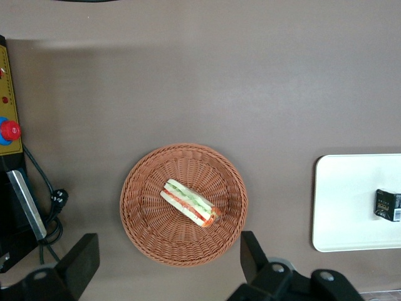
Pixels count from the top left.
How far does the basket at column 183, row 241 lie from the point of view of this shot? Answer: About 24.0 in.
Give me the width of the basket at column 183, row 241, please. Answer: About 11.4 in across.
